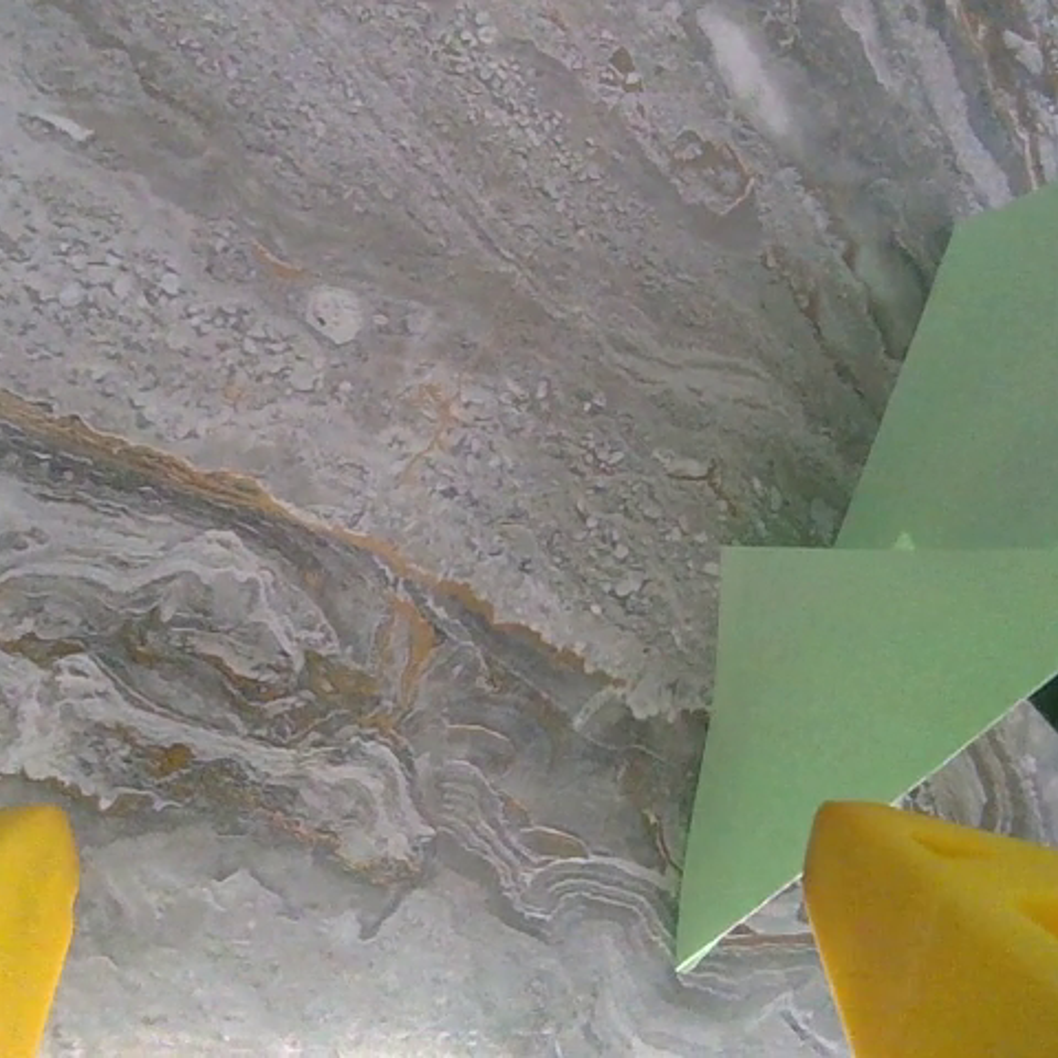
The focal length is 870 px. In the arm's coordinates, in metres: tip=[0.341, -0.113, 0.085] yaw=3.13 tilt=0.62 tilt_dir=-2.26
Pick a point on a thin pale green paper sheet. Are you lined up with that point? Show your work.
Thin pale green paper sheet: pixel (871, 651)
Going straight down, the gripper lands at: (283, 732)
Gap right in the picture ~ 0.099 m
Gap up in the picture ~ 0.014 m
Picture right, in the arm's axes = (cos(yaw), sin(yaw)) = (cos(3.13), sin(3.13)) = (-1.000, 0.012)
Picture up, in the arm's axes = (-sin(yaw), cos(yaw)) = (-0.012, -1.000)
Move = gap right * picture right + gap up * picture up = 0.099 * (-1.000, 0.012) + 0.014 * (-0.012, -1.000) = (-0.099, -0.013) m
Goal = tip + move = (0.341, -0.113) + (-0.099, -0.013) = (0.242, -0.126) m
Length of the move = sqrt((-0.099)**2 + (-0.013)**2) = 0.100 m
Lined up (within 0.02 m)? 0.100 >= 0.02, so no
